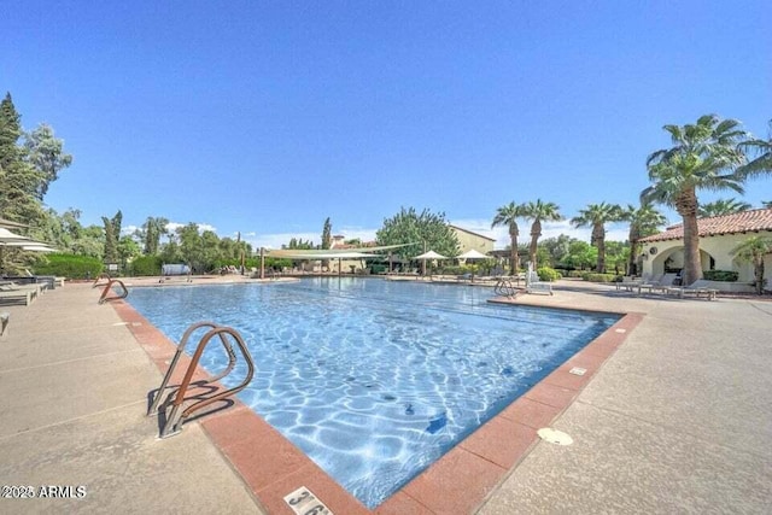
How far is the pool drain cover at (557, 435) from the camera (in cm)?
242.0
